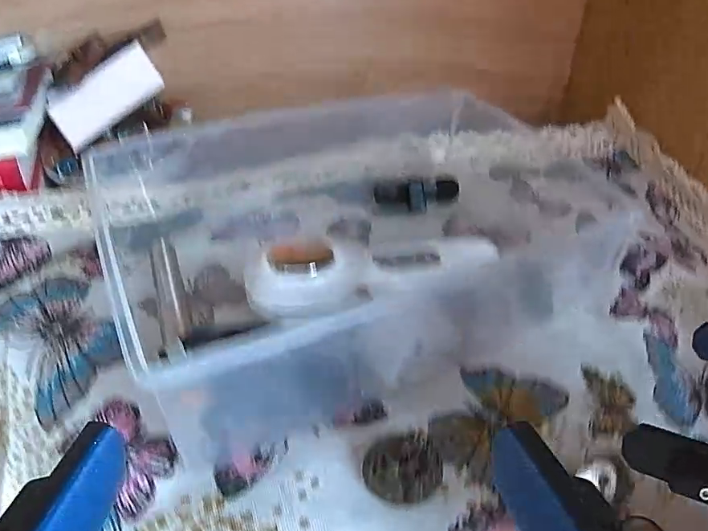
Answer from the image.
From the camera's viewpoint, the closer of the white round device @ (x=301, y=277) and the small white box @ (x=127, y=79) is the white round device.
